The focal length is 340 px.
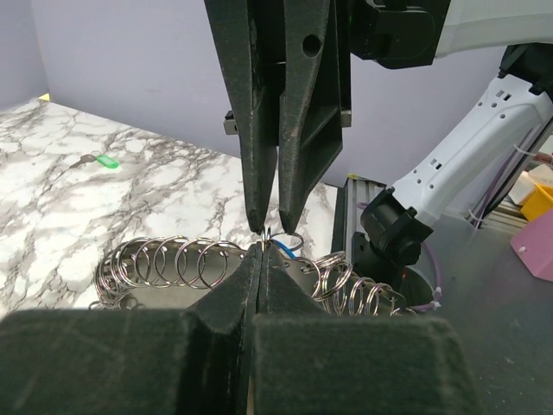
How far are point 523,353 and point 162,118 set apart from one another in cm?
81.3

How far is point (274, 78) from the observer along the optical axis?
0.175 m

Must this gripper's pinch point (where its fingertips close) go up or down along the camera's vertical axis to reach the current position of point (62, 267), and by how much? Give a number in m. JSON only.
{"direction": "down", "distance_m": 0.054}

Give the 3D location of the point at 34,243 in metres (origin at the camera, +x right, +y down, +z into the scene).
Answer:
(-0.331, 0.043, 0.454)

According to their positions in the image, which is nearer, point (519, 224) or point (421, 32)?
point (421, 32)

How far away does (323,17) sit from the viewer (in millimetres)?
143

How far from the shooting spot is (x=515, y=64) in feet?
1.245

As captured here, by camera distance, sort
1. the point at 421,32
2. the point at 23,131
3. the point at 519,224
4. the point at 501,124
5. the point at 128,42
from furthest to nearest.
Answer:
the point at 519,224 > the point at 128,42 > the point at 23,131 > the point at 501,124 > the point at 421,32

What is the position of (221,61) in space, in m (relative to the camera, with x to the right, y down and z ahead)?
(-0.026, -0.069, 0.155)

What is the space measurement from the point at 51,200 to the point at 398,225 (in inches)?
20.46

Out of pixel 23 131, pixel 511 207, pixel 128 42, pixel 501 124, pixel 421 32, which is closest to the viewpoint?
pixel 421 32

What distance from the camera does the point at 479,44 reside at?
0.956 feet

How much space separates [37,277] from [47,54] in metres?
0.587

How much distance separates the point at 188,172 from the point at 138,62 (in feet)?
0.908

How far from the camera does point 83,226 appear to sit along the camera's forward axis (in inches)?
19.53

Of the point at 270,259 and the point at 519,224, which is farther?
the point at 519,224

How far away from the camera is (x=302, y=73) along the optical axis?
5.76 inches

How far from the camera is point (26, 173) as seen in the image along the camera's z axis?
0.559 metres

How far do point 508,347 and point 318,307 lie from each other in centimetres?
55.8

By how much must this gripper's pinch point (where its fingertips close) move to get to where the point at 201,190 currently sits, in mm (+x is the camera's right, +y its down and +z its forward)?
(-137, -58, 480)

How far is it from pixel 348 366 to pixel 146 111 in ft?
2.785

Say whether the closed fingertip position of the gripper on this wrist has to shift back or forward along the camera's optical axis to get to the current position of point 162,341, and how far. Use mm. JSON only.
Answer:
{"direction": "back", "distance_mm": 117}

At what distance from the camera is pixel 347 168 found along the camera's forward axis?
781mm

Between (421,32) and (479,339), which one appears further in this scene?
(479,339)

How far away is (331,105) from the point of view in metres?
0.176

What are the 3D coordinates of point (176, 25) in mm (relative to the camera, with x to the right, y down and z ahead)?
(-202, -368, 664)

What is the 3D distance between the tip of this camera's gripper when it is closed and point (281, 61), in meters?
0.099
